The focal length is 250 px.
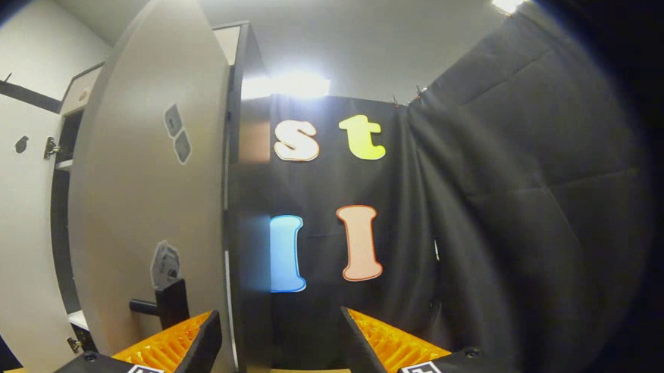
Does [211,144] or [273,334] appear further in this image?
[273,334]

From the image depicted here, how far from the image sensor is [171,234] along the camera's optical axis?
0.545 ft

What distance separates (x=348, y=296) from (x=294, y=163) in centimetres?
58.3

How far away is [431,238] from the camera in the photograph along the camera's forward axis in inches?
33.22

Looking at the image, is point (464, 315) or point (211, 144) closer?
point (211, 144)

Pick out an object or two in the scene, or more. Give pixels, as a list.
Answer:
- black cloth wall [511,222]

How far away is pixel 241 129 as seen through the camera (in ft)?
1.059

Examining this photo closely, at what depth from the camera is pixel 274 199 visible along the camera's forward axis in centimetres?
81.3

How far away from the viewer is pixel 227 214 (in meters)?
0.292

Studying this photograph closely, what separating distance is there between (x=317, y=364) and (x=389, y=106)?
4.495 feet

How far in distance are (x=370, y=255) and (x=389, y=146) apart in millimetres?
551

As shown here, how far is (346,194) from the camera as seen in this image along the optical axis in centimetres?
89.9

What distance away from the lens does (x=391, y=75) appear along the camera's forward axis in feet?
4.314

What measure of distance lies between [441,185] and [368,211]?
12.13 inches

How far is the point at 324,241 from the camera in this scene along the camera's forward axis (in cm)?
79.9

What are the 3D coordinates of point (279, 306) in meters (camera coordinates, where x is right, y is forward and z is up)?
(-0.156, 0.679, -0.444)

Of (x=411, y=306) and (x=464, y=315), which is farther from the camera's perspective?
(x=411, y=306)

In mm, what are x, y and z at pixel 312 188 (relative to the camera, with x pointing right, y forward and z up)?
(-70, 874, -6)
